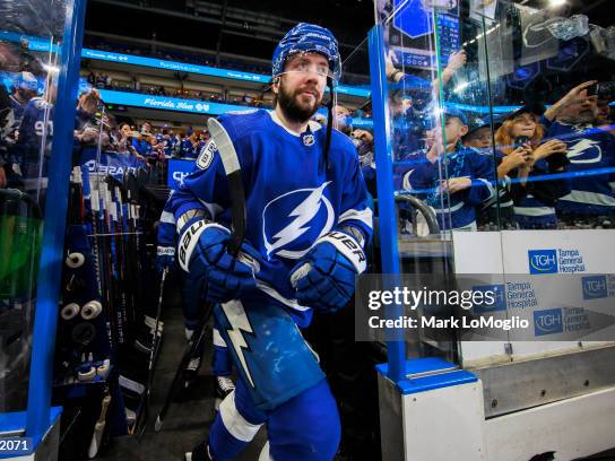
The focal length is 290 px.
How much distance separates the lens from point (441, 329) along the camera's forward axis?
1.45 m

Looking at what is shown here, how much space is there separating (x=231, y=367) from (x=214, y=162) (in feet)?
5.10

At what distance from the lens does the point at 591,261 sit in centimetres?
172

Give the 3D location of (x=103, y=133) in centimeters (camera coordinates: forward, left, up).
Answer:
(260, 188, 89)

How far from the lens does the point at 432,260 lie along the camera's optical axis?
1461 mm

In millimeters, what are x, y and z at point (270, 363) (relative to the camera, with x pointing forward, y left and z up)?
(893, 115, -405)

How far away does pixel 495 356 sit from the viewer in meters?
1.46

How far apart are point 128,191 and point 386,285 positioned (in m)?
2.38

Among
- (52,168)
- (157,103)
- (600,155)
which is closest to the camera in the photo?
(52,168)

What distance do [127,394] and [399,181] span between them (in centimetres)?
209

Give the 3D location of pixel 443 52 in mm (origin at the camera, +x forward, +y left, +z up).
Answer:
(1489, -665, 877)

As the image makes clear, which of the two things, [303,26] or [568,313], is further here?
[568,313]

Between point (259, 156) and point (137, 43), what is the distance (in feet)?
60.0

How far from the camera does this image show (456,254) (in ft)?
4.55

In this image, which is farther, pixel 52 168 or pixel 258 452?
pixel 258 452

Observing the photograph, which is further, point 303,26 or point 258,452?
point 258,452

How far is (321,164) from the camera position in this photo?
108 cm

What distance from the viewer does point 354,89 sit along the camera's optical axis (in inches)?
121

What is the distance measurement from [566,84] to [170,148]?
999cm

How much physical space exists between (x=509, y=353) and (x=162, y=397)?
2096 millimetres

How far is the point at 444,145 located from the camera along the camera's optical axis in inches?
55.5

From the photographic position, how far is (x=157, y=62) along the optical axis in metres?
13.6

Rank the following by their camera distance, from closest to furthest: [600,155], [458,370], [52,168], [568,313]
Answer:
[52,168] < [458,370] < [568,313] < [600,155]
